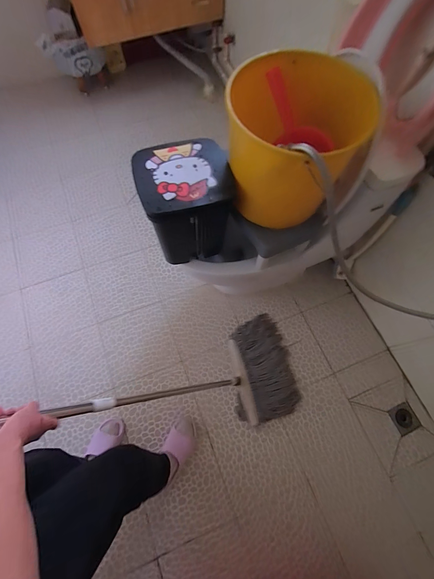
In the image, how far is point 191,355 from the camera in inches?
47.70

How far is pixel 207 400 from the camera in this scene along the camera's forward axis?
1.155 metres

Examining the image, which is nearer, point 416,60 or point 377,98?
point 377,98

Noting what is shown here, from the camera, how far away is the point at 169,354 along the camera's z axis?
121.2cm

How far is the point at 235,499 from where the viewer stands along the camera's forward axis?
1027 millimetres

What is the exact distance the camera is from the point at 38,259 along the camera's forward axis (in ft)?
4.490

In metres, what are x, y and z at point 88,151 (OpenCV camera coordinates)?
(-0.841, -0.905, 1.754)

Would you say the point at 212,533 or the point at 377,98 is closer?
the point at 377,98

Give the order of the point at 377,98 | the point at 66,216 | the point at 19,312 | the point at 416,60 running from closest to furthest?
the point at 377,98, the point at 416,60, the point at 19,312, the point at 66,216

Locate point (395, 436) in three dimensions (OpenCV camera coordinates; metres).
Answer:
(0.755, 0.620, 1.132)

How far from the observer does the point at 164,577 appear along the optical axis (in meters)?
0.951

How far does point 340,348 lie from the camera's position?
49.10 inches

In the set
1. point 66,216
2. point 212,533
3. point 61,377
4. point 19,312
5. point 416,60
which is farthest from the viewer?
point 66,216

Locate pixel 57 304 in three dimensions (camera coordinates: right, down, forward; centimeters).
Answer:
(-76.7, 7.2, 129.2)

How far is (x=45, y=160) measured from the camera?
167.3cm

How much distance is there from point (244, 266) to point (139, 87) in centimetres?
168.0

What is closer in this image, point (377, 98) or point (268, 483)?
point (377, 98)

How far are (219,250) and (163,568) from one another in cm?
114.7

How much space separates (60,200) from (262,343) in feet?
4.477

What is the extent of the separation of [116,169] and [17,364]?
1.161m

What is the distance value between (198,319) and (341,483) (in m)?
0.908

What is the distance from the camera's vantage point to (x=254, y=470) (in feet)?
3.474

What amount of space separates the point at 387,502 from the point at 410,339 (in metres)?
0.663
